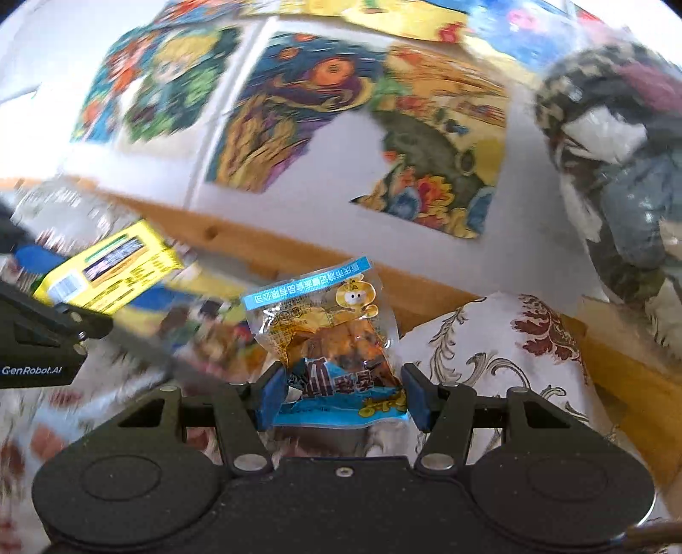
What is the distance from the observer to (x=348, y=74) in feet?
1.686

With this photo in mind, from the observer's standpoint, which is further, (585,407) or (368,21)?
(368,21)

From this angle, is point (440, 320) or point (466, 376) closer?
point (466, 376)

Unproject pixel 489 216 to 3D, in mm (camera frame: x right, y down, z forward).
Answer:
(263, -139, 527)

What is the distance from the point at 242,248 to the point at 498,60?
0.634 m

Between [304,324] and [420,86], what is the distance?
567 millimetres

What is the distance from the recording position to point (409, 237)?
1.791 feet

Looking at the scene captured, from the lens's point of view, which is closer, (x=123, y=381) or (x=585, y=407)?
(x=585, y=407)

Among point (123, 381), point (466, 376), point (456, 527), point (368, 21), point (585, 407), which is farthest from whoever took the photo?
point (368, 21)

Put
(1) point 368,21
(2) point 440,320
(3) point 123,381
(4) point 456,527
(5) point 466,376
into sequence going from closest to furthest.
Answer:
(4) point 456,527, (3) point 123,381, (5) point 466,376, (2) point 440,320, (1) point 368,21

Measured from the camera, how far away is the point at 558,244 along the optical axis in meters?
0.517

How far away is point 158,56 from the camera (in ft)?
1.737

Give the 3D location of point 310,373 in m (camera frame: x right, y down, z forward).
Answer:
(-0.015, 0.035, 0.133)

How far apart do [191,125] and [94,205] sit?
11.18 inches

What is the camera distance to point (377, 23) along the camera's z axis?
1.589 feet

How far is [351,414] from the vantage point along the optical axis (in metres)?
0.126

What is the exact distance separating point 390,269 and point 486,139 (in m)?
0.320

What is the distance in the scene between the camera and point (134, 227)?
0.197m

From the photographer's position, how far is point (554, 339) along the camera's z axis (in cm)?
29.2

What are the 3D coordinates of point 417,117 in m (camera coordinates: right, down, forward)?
(0.132, -0.324, 0.514)

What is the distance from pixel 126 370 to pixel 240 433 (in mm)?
285

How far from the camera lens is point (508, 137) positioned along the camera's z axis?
19.76 inches

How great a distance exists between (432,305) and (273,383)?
40.8 cm
